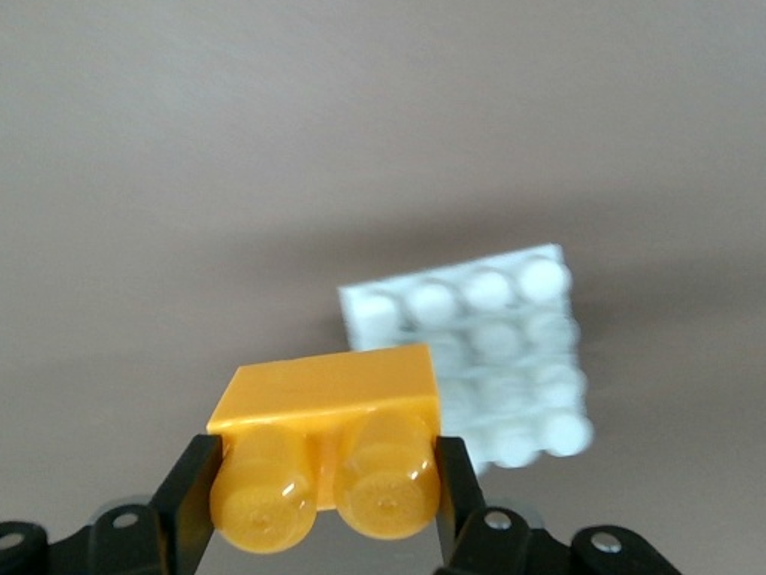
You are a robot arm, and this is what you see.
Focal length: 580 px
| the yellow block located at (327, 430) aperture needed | 5.3 cm. |
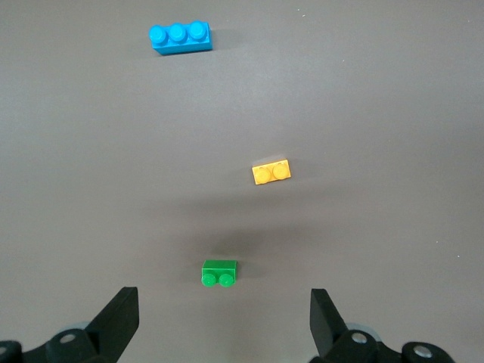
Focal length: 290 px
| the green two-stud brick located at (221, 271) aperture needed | 6.2 cm. |
